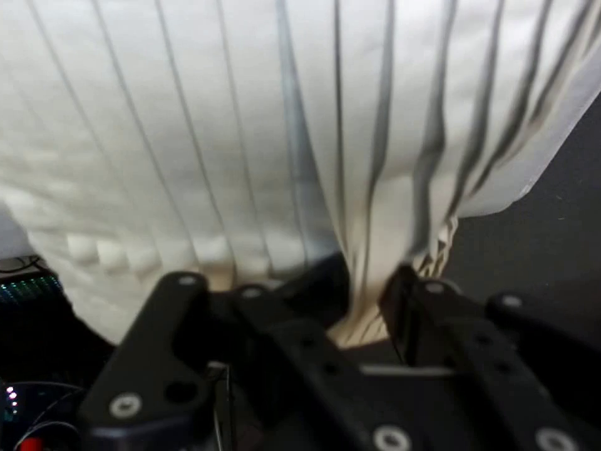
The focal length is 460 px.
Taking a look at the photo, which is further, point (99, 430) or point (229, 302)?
point (229, 302)

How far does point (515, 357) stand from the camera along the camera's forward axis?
9.7 centimetres

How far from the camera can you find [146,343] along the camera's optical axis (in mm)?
100

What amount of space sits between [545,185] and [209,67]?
1640mm

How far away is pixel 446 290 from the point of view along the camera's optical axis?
5.63 inches

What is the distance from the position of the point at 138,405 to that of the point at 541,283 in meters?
2.188

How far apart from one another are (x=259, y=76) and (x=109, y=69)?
0.040 m

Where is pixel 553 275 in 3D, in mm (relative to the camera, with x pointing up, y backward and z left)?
(-209, -1983, -1039)

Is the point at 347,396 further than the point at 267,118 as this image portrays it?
No

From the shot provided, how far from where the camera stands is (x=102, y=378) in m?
0.089

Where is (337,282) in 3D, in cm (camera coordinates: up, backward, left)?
(-1.9, -15.5, -1.2)

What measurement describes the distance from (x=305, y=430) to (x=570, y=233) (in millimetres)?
1977

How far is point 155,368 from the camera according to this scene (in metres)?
0.093

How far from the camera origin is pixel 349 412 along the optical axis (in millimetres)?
75

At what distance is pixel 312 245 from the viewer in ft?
0.529

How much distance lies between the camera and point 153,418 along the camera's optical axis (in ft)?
0.264

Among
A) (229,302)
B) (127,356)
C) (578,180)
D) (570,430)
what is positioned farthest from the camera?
(578,180)
